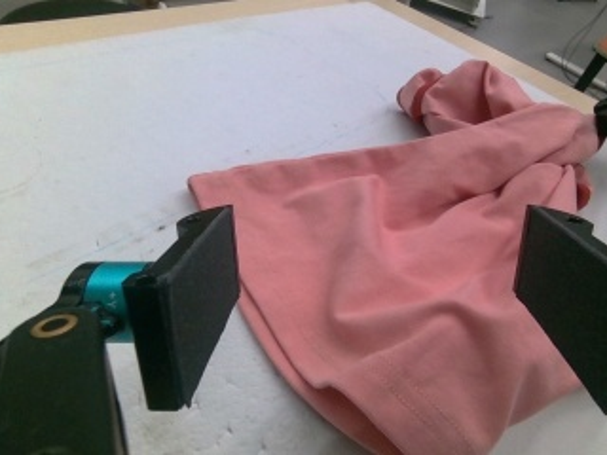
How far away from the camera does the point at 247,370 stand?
17.3cm

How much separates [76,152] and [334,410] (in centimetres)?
20.4

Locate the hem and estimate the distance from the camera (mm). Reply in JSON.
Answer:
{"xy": [386, 378], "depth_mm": 161}

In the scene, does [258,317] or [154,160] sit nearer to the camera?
[258,317]

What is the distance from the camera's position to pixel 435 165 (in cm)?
25.6

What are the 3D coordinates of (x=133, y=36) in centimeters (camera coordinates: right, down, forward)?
(-14.3, -16.2, 36.1)

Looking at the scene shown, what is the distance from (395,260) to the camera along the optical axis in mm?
214

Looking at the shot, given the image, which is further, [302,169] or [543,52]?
[543,52]

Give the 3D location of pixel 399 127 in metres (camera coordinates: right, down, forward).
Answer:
(0.078, -0.080, 0.326)

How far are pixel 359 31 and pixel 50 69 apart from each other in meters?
0.305

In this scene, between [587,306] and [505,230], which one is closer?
[587,306]

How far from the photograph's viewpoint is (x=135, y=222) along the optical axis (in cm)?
22.0

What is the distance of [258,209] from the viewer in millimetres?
237

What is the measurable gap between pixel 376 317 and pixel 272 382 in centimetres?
5.2

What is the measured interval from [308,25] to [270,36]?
0.200 feet

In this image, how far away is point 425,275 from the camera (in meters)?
0.209

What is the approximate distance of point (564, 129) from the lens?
0.901ft

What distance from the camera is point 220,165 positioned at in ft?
0.856
